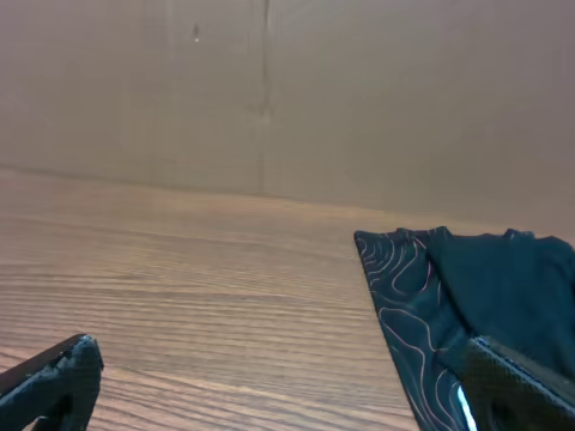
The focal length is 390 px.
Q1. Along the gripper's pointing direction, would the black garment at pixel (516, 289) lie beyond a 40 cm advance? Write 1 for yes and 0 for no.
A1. 0

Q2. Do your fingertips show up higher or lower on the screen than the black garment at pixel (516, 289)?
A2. lower

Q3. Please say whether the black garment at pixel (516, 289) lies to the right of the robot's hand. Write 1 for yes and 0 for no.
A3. 1

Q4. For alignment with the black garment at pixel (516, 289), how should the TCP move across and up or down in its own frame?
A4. right by 22.5 cm; down by 14.8 cm

